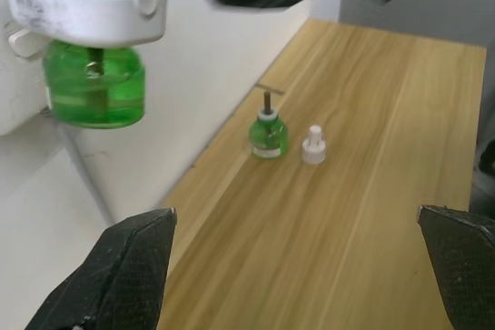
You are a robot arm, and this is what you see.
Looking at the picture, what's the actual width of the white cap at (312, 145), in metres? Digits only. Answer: 0.03
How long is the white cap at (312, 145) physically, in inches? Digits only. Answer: 2
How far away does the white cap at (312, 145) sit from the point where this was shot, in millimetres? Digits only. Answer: 406
